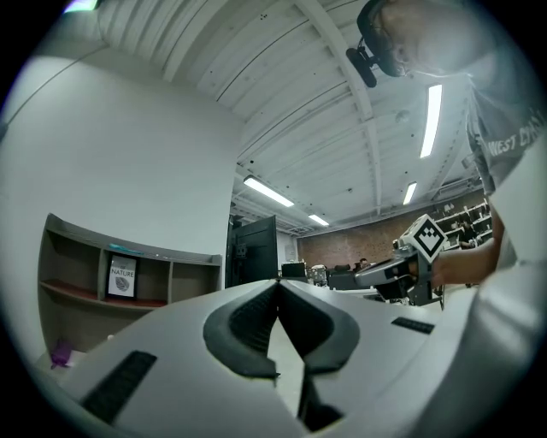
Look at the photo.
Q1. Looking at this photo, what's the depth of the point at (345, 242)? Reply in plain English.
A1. The point at (345, 242) sits about 15.2 ft away.

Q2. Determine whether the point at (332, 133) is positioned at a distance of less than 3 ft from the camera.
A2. nope

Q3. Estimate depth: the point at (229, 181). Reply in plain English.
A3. Maybe 3.3 ft.

